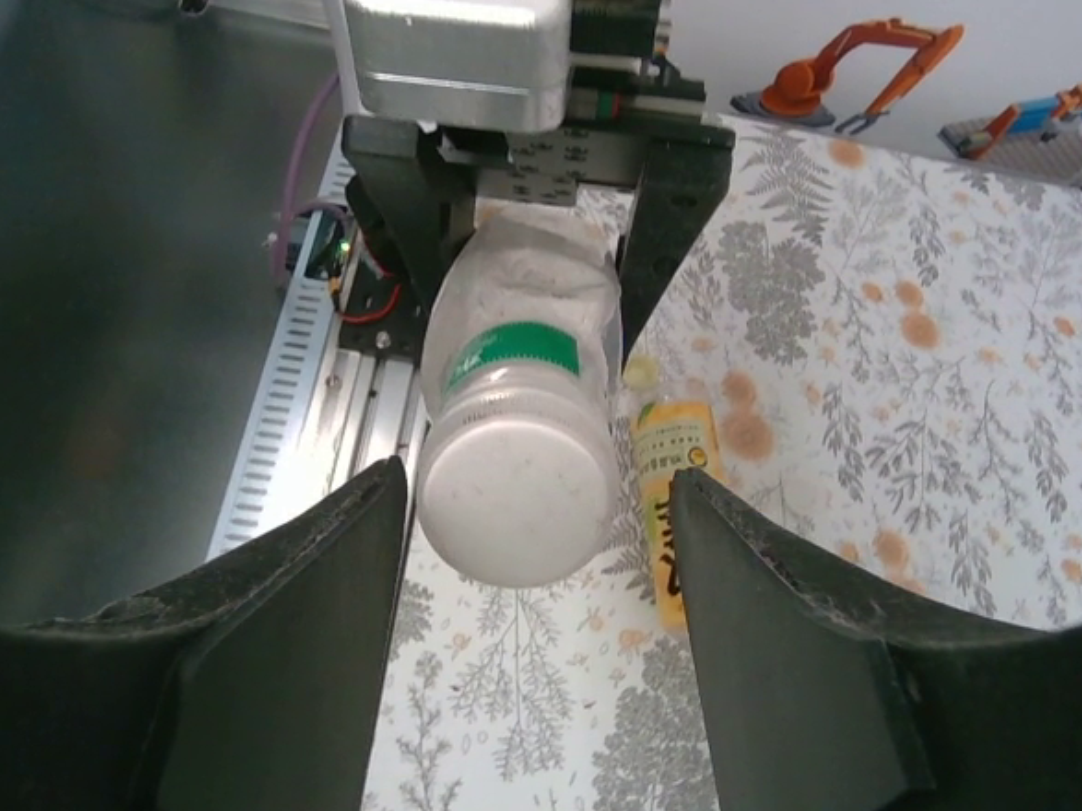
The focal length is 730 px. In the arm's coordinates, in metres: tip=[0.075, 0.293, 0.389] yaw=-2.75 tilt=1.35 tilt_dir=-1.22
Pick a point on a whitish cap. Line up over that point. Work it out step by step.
Whitish cap: at (517, 491)
Going straight down, the gripper lands at: (537, 481)
Error right in the picture ≈ -0.005 m
Error up in the picture ≈ -0.006 m
Picture right, in the arm's axes = (cos(yaw), sin(yaw)) = (cos(-2.75), sin(-2.75)) = (-0.924, -0.382)
Picture up, in the arm's axes = (-sin(yaw), cos(yaw)) = (0.382, -0.924)
Move = error right * picture right + error up * picture up = -0.005 * (-0.924, -0.382) + (-0.006) * (0.382, -0.924) = (0.002, 0.007) m
New position = tip + move = (0.075, 0.293) + (0.002, 0.007) = (0.077, 0.300) m
Length of the move = sqrt(0.002^2 + 0.007^2) = 0.007 m
Lined up already (within 0.02 m)? 0.007 < 0.02, so yes
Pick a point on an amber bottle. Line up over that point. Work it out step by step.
Amber bottle: at (668, 441)
Going straight down, the gripper lands at: (537, 481)
Error right in the picture ≈ 0.147 m
Error up in the picture ≈ 0.152 m
Picture right, in the arm's axes = (cos(yaw), sin(yaw)) = (cos(-2.75), sin(-2.75)) = (-0.924, -0.382)
Picture up, in the arm's axes = (-sin(yaw), cos(yaw)) = (0.382, -0.924)
Move = error right * picture right + error up * picture up = 0.147 * (-0.924, -0.382) + 0.152 * (0.382, -0.924) = (-0.078, -0.197) m
New position = tip + move = (0.075, 0.293) + (-0.078, -0.197) = (-0.003, 0.096) m
Length of the move = sqrt((-0.078)^2 + (-0.197)^2) = 0.212 m
Lined up already (within 0.02 m)? 0.212 >= 0.02, so no
